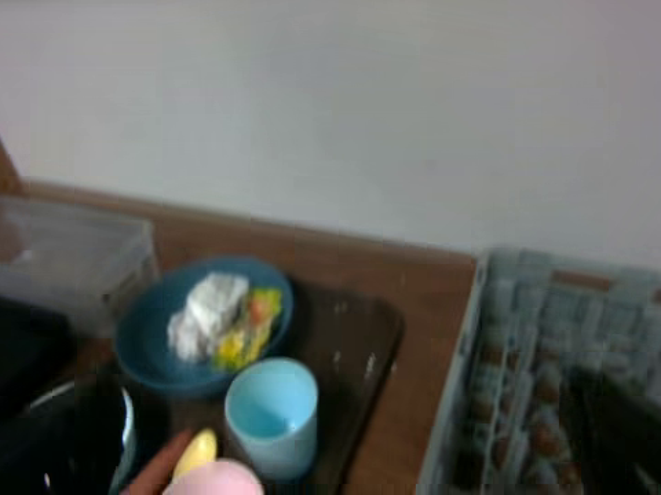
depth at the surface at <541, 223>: 55.5cm.
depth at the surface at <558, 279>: 46.6cm.
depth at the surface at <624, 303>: 44.9cm.
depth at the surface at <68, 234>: 66.3cm.
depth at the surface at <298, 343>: 52.3cm.
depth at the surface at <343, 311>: 55.8cm.
